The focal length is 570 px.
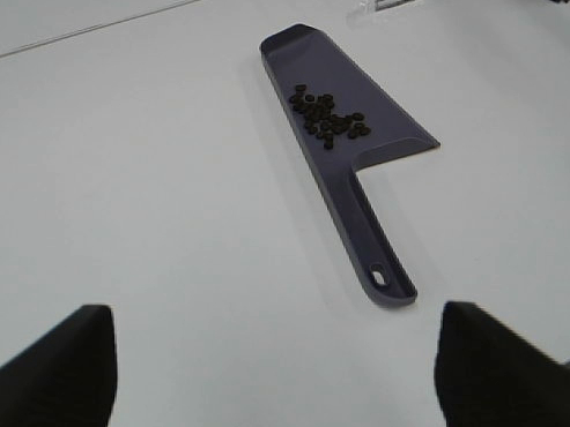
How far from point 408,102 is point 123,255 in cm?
30.2

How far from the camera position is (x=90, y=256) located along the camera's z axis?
463 mm

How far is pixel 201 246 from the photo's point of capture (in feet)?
1.513

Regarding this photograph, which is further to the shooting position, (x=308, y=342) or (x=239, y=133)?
(x=239, y=133)

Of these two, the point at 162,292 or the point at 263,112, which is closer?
the point at 162,292

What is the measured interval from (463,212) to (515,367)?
38.6 centimetres

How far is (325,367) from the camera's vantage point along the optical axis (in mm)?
389

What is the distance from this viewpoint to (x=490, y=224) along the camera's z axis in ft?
1.484

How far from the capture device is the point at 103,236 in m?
0.476

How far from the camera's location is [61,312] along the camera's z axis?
17.02 inches

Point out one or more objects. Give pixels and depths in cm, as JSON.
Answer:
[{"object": "dustpan", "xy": [370, 236], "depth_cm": 45.1}]

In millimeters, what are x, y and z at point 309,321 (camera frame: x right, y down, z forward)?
(17, 77, 411)

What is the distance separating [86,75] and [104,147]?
0.124m

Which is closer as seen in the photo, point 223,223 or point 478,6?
point 223,223

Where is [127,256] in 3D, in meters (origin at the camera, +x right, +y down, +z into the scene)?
(-0.127, 0.035, 0.460)

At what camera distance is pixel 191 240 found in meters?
0.466

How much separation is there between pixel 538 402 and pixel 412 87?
20.20 inches

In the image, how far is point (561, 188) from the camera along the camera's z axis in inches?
18.51
